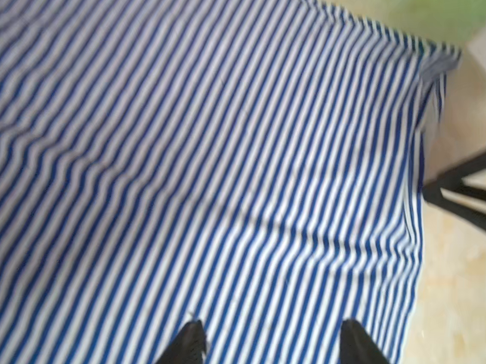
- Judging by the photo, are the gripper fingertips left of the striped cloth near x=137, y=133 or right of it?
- right
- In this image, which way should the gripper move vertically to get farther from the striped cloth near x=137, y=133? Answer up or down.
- down
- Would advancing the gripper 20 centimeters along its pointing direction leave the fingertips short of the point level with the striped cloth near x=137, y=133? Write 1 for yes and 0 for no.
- 0
